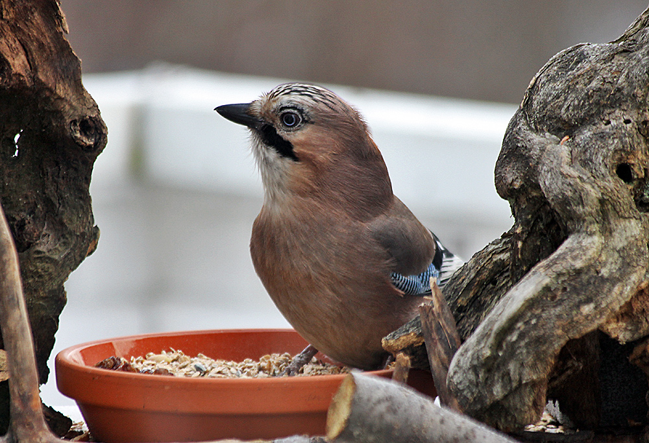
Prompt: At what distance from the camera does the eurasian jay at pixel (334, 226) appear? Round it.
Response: 69 centimeters

